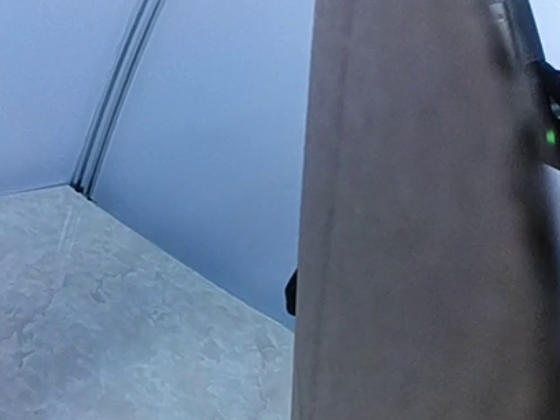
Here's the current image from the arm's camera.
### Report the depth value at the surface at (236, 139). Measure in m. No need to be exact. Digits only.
0.70

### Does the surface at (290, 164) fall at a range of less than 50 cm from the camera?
No

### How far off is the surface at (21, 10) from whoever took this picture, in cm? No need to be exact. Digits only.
50

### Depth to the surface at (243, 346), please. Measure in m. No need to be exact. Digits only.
0.55

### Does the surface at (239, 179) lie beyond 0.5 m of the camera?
Yes

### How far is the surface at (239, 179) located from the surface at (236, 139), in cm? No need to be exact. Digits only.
6

